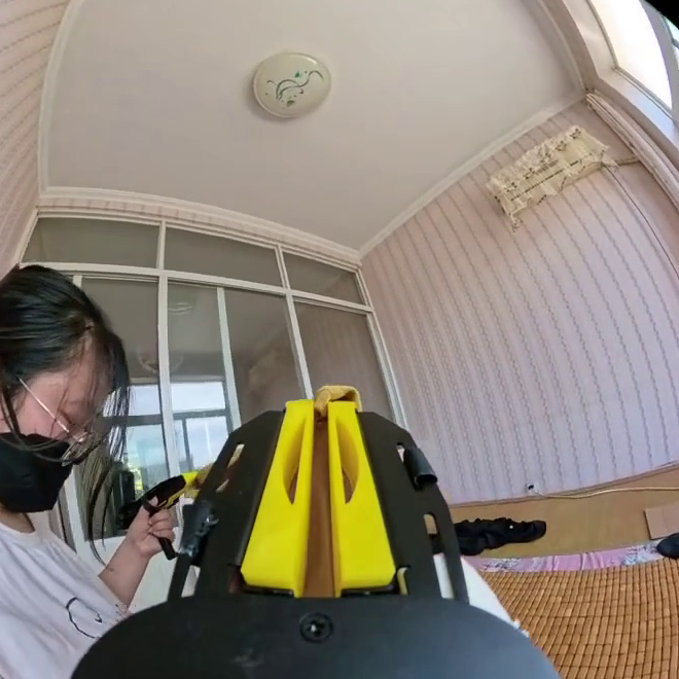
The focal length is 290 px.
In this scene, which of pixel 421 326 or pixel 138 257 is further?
pixel 421 326

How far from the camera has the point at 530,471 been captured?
1.627 metres

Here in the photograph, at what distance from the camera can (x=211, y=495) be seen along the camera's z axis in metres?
0.066

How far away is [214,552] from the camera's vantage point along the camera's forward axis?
0.050 m

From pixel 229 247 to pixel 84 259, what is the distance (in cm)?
109.4

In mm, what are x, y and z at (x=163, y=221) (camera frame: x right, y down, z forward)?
(-1262, -933, 1848)

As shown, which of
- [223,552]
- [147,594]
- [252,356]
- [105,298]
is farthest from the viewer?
[252,356]

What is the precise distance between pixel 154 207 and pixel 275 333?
1.353m

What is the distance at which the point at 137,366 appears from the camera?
4.709ft

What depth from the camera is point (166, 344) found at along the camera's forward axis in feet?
5.121

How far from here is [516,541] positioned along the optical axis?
1009 mm

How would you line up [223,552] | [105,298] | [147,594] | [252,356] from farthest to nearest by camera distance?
[252,356] > [105,298] > [147,594] > [223,552]

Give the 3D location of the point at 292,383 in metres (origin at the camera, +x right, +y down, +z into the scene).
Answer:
(-0.344, 0.316, 2.092)

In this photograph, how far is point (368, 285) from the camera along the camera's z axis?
296.4cm

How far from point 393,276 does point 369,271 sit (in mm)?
315

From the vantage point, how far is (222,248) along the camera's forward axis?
7.038ft

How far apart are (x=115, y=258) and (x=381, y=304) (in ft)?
7.393

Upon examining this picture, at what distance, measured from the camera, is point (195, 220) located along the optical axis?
6.605ft

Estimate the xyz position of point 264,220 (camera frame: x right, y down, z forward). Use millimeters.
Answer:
(-625, -1057, 2421)

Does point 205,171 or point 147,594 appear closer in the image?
point 147,594

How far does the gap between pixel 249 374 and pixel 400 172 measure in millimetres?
1998

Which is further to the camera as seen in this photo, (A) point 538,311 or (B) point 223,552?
(A) point 538,311

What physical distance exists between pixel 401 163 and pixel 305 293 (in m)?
1.334
